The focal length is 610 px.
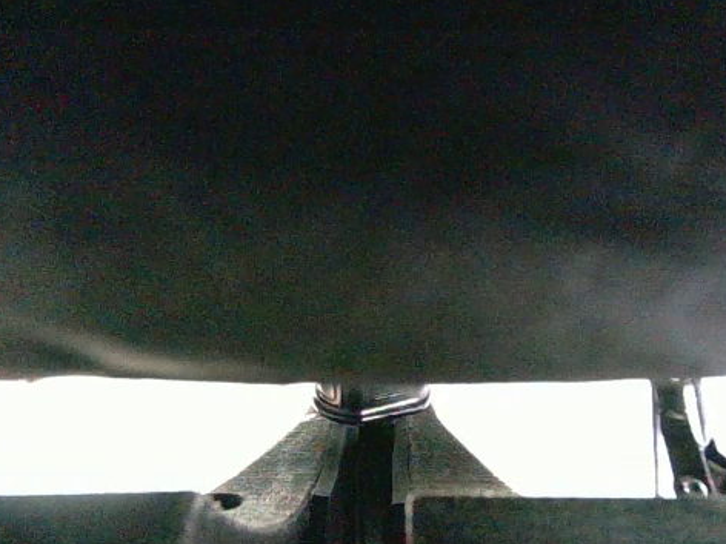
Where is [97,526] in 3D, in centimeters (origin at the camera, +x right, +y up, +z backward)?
(-1.4, -1.4, -3.3)

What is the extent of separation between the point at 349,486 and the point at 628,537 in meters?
0.060

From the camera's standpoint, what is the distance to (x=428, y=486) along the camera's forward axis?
76 millimetres

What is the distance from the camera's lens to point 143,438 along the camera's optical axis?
49.8 cm

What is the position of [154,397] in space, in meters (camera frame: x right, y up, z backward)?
(-0.173, -0.105, -0.509)

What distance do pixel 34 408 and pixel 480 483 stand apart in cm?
49.6

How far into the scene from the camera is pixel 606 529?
3.0cm

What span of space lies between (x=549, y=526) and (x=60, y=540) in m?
0.026

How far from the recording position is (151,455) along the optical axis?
0.496m

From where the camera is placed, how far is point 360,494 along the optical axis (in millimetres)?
92

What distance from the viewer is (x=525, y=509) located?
3.2 cm

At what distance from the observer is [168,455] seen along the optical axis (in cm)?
50.0

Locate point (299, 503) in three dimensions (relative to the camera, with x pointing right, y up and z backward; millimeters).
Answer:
(-7, -27, -68)

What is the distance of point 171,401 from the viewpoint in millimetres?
511

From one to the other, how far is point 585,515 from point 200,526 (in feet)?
0.072

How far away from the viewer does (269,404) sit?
534 mm
